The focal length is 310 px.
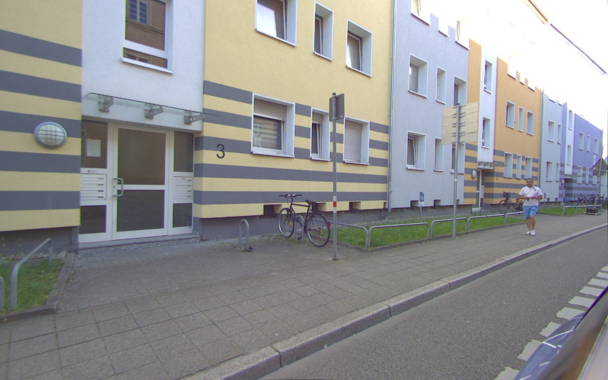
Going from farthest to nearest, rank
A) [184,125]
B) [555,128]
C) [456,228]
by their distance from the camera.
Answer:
1. [555,128]
2. [456,228]
3. [184,125]

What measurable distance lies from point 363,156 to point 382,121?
137cm

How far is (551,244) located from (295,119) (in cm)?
739

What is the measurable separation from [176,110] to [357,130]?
5976 millimetres

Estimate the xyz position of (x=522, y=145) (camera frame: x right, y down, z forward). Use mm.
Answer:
(13256, -2342, 18740)

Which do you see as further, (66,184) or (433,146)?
(433,146)

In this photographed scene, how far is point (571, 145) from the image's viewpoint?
2446 centimetres

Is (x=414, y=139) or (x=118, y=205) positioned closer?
(x=118, y=205)

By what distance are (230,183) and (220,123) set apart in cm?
127

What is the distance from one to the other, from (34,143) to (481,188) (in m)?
18.0

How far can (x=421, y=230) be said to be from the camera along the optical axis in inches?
328

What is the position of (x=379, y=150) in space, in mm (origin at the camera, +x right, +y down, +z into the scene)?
(2694, -1160, 10614)

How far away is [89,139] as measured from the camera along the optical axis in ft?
18.4

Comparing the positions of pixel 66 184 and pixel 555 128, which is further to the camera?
pixel 555 128

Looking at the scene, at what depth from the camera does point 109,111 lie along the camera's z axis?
5456 millimetres

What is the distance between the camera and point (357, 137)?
10.3 m

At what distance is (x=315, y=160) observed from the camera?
28.5 ft

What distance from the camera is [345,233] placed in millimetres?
7594

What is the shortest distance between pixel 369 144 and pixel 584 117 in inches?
1055

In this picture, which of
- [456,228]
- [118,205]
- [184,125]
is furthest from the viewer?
[456,228]

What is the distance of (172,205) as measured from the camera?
6563mm

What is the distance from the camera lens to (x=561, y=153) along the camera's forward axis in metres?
23.1

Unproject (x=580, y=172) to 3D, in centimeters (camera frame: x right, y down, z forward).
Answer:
(2303, -111, 2577)
